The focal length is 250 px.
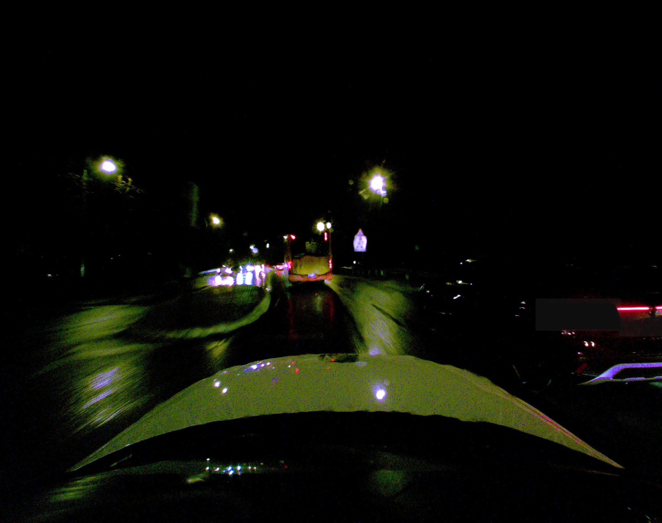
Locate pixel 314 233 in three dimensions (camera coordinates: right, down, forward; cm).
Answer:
(-116, -147, 1363)

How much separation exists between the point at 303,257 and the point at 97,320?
27.4 ft

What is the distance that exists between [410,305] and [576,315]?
18.7 ft

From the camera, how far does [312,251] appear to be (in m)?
13.5

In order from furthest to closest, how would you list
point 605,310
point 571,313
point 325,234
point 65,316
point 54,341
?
1. point 325,234
2. point 65,316
3. point 54,341
4. point 571,313
5. point 605,310

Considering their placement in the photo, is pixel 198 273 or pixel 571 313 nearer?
pixel 571 313

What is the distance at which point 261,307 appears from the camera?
777 centimetres

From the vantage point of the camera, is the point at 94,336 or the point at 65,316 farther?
the point at 65,316

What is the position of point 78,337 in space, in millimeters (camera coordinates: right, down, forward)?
(-5427, 1614, 5235)

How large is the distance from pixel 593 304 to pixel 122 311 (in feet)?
36.2

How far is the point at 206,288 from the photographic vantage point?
20.3ft

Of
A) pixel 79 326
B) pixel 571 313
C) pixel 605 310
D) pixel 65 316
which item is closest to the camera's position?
pixel 605 310

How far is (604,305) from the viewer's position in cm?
215

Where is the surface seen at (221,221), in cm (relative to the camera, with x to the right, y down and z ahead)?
(-291, -98, 630)

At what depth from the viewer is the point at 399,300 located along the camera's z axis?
883 centimetres

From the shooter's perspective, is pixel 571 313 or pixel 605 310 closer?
pixel 605 310

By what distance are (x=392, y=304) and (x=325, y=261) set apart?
20.2 ft

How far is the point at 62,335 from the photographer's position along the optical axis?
5192mm

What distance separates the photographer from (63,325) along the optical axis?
249 inches

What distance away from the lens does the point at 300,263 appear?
1339 cm

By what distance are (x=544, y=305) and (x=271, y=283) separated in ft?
54.3

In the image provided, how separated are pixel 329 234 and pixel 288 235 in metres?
2.22

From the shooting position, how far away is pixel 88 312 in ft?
26.2
